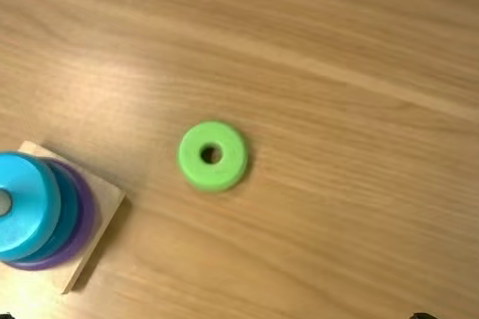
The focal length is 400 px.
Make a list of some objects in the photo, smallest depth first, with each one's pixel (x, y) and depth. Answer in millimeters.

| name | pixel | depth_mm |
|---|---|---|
| blue ring | [67, 220] | 245 |
| purple ring | [81, 234] | 264 |
| green ring | [228, 171] | 286 |

